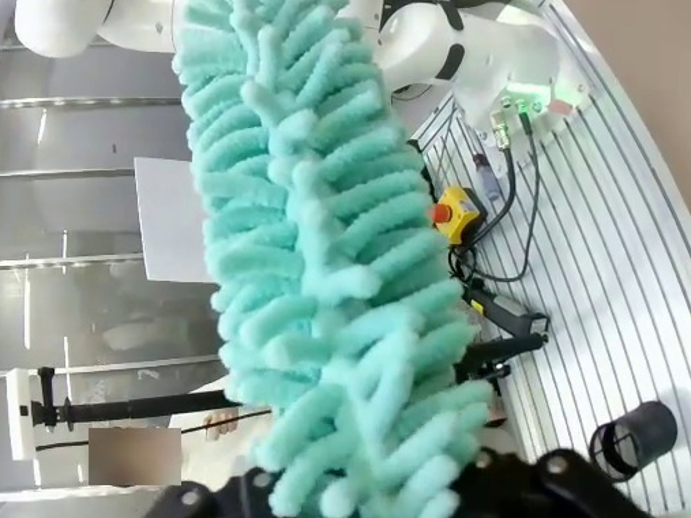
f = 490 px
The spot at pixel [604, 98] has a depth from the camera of 59 cm.
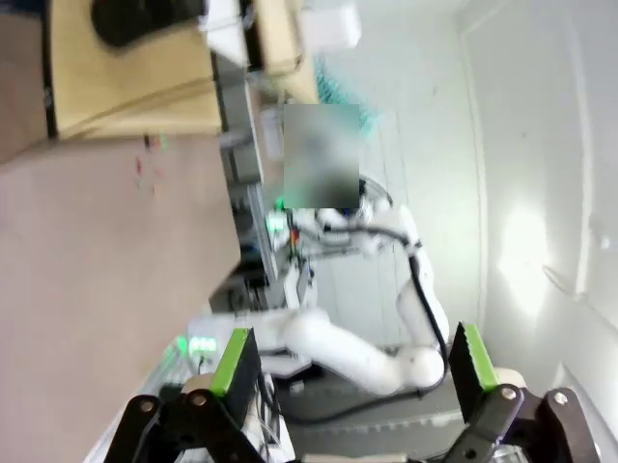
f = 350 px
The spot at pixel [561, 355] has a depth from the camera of 204 cm.
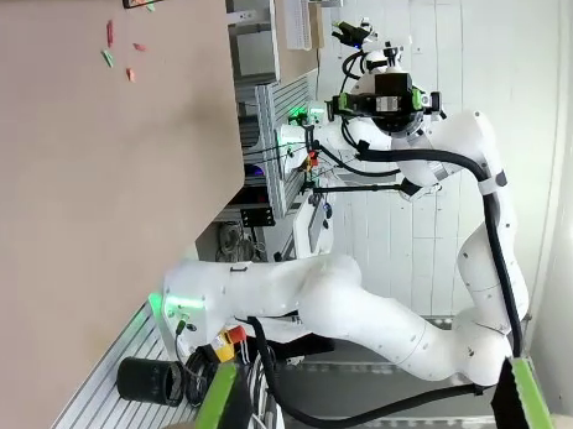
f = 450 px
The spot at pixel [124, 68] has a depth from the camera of 53 cm.
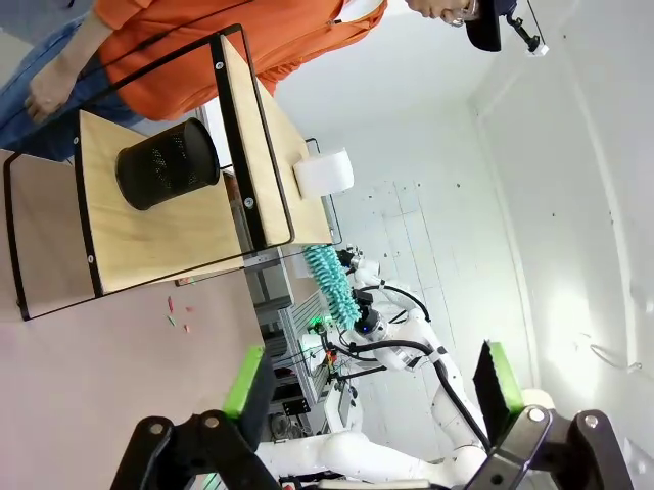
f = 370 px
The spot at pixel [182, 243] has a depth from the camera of 50 cm.
